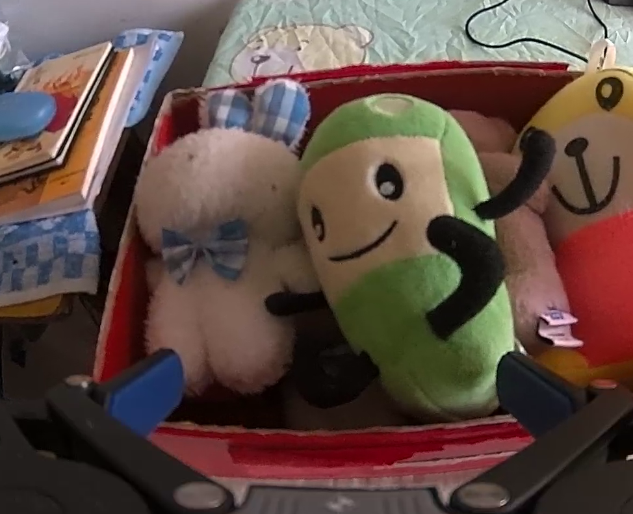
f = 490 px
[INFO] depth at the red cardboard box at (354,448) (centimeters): 15.9
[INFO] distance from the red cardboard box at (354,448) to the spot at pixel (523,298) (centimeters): 8.7
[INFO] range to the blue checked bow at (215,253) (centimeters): 20.1
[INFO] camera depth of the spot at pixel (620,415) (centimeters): 7.4
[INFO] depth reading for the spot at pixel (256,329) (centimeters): 18.9
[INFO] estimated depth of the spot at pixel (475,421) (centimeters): 15.2
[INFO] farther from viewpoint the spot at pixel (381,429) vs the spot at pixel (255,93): spot at pixel (255,93)
